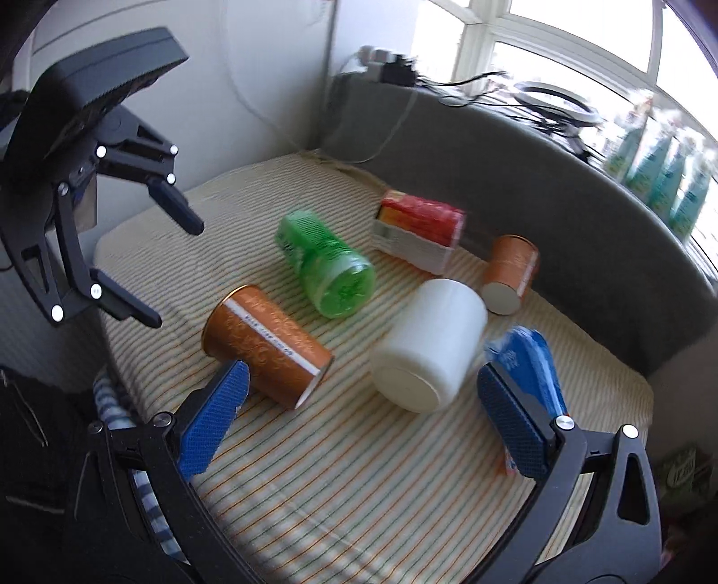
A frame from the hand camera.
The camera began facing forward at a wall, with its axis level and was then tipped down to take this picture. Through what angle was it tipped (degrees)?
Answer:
47
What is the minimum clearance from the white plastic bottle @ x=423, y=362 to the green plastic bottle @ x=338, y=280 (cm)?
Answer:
4.1
